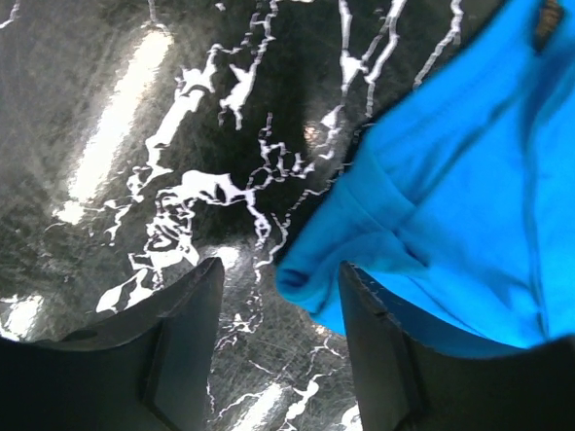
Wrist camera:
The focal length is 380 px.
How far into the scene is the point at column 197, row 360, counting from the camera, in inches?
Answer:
4.4in
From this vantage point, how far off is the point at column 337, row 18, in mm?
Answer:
136mm
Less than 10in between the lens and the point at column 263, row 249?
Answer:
yes
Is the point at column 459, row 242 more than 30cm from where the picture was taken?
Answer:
no
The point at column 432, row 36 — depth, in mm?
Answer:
143mm
